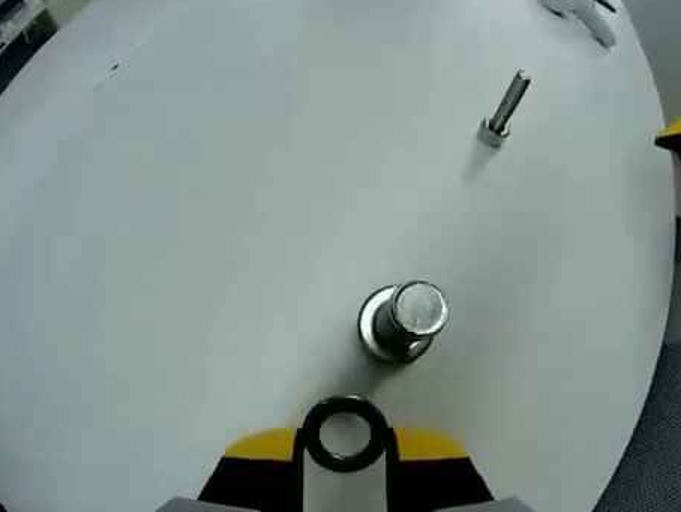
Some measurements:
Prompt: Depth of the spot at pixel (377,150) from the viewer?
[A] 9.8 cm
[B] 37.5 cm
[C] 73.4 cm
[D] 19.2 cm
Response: [D] 19.2 cm

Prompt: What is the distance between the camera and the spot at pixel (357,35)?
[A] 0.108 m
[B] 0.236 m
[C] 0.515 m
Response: [B] 0.236 m

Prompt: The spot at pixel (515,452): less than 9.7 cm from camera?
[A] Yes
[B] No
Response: [B] No

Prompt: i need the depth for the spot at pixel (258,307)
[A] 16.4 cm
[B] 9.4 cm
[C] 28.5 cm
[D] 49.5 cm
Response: [A] 16.4 cm

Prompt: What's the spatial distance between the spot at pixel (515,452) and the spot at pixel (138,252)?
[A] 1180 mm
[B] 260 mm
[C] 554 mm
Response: [B] 260 mm

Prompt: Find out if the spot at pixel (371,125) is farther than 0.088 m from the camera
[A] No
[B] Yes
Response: [B] Yes

